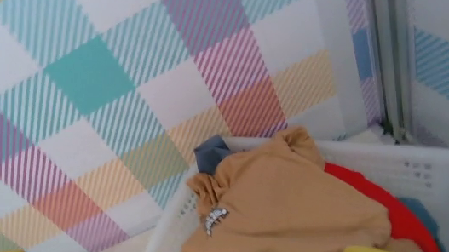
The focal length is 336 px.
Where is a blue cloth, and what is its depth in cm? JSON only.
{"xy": [210, 154], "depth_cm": 49.7}
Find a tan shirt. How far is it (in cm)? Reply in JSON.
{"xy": [284, 224], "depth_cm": 35.8}
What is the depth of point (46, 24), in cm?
39.6
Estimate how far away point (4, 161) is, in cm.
50.2
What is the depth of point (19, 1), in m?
0.377
